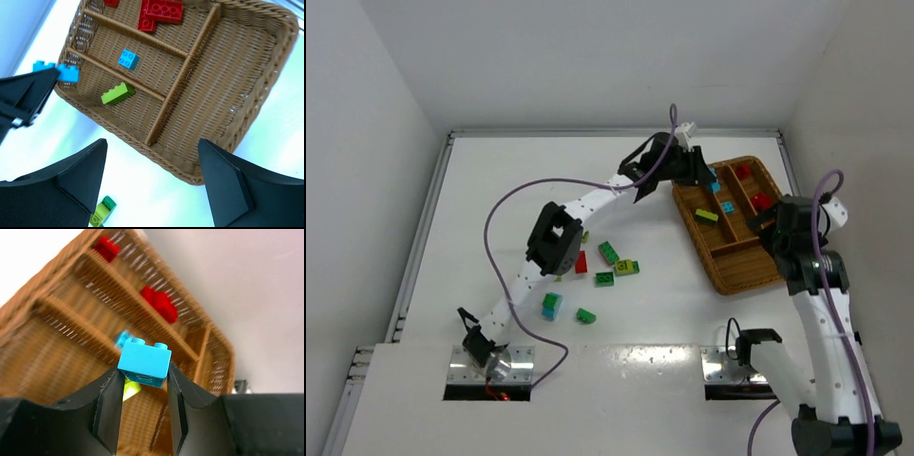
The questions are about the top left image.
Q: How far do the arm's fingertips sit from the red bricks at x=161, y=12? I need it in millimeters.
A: approximately 291 millimeters
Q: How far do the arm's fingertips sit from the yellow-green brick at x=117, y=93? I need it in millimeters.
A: approximately 247 millimeters
